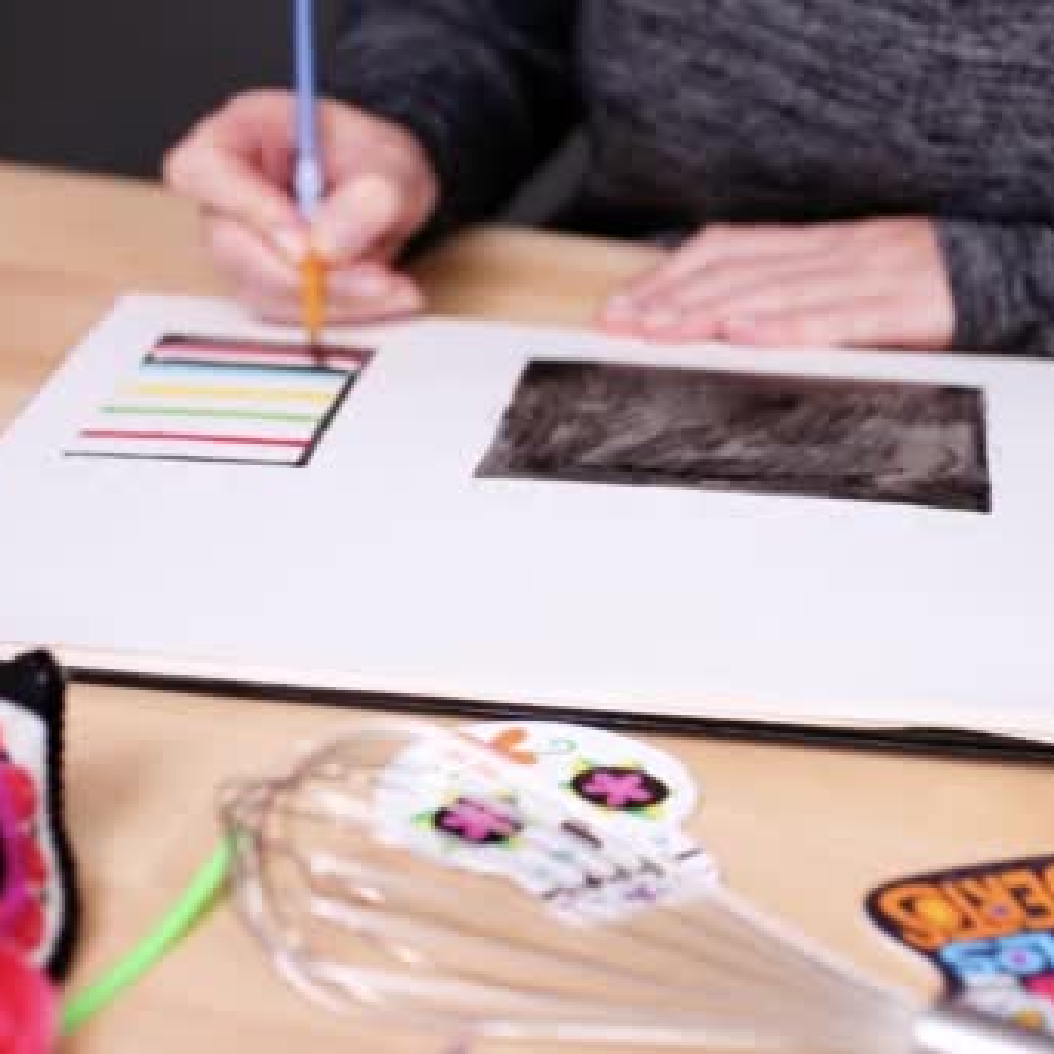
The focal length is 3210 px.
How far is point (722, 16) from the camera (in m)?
1.18
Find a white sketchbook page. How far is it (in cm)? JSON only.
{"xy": [556, 559], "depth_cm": 87.2}
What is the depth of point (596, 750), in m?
0.81
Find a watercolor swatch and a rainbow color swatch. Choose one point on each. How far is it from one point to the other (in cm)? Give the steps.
Watercolor swatch: pixel (744, 436), depth: about 94.7 cm
Rainbow color swatch: pixel (223, 402), depth: about 96.2 cm
Difference in the image plane: about 15.6 cm
Depth difference = 96.2 - 94.7 = 1.5 cm
Total distance = sqrt(difference in the image plane^2 + depth difference^2) = sqrt(15.6^2 + 1.5^2) = 15.7 cm
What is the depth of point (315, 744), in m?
0.81
